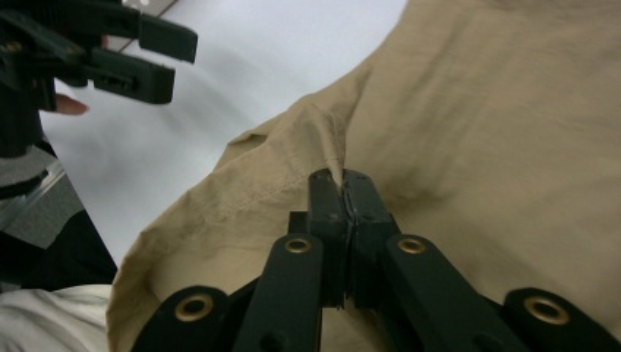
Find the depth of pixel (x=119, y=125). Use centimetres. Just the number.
31.5

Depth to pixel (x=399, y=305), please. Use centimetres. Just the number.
7.0

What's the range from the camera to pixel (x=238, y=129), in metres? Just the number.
0.266

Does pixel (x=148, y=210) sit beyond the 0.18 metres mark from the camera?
Yes.

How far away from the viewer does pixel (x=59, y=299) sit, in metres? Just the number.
0.328

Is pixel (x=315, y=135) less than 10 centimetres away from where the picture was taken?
No.

